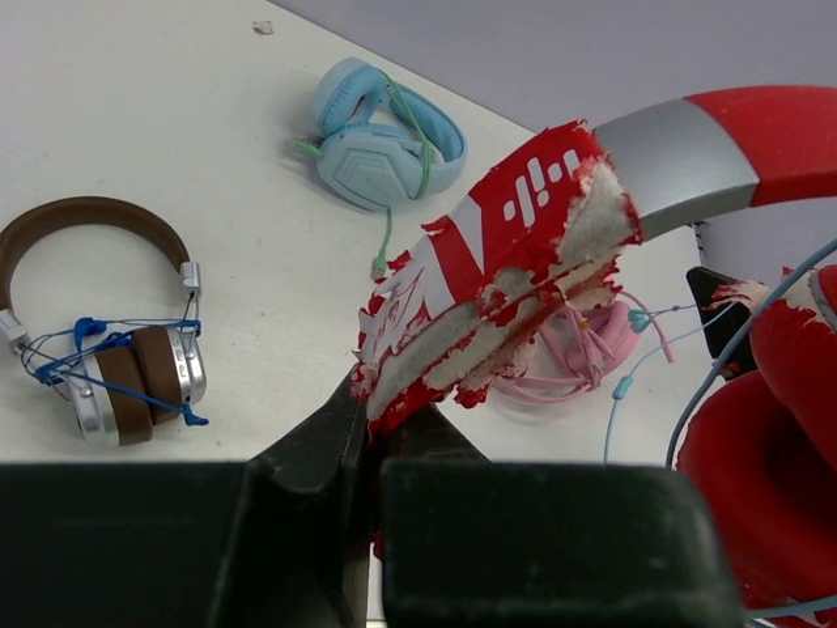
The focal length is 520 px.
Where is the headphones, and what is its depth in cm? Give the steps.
Location: (370, 162)
Edge pixels: (312, 102), (448, 188)
Span in pixels = sqrt((448 - 312)^2 + (188 - 102)^2) = 161 px
True span ≈ 18.1 cm
Depth = focal length * true span / span in pixels = 520 * 18.1 / 161 = 58.5 cm
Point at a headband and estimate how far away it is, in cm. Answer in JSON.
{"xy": [54, 216], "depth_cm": 43.9}
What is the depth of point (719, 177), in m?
0.065
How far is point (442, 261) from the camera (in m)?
0.085
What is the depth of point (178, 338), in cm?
40.8
